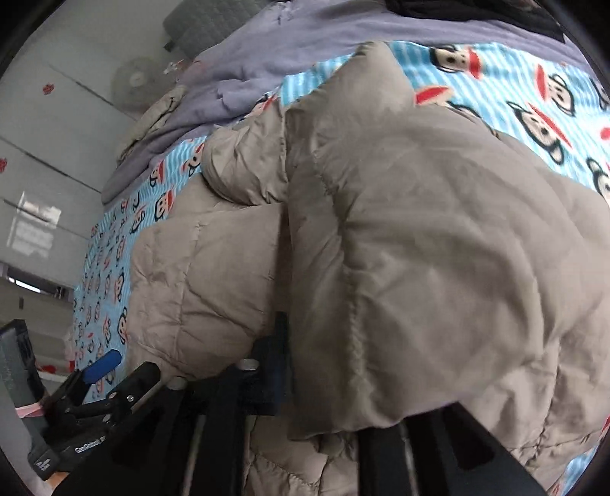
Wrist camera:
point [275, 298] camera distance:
0.145 m
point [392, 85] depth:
0.134 m
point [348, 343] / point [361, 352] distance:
0.006 m
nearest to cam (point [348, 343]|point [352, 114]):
point [348, 343]
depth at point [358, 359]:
0.066 m
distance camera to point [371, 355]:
0.064 m
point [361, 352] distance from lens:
0.067 m
